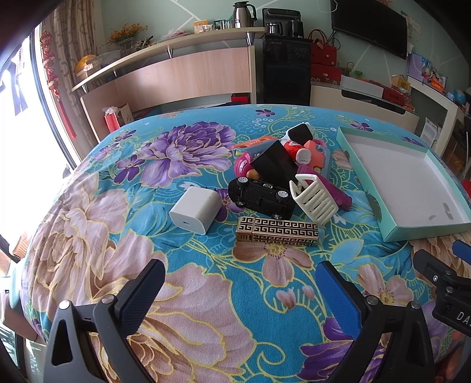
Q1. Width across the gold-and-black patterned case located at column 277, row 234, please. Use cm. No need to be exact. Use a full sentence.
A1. A grasp on the gold-and-black patterned case located at column 277, row 234 requires a jaw opening of about 2 cm.

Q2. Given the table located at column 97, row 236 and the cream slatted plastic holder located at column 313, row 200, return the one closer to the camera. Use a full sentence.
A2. Comparing the table located at column 97, row 236 and the cream slatted plastic holder located at column 313, row 200, the smaller distance from the camera belongs to the cream slatted plastic holder.

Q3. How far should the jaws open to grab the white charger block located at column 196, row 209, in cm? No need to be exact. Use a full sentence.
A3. The width of the white charger block located at column 196, row 209 is 4 cm.

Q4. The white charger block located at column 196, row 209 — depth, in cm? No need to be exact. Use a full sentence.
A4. From the lens, the white charger block located at column 196, row 209 is about 17 cm away.

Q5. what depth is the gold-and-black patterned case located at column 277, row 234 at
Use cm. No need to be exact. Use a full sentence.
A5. Looking through the camera, the gold-and-black patterned case located at column 277, row 234 is about 16 cm away.

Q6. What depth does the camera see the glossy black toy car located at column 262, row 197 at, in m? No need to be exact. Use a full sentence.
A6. The range from the camera to the glossy black toy car located at column 262, row 197 is 0.18 m.

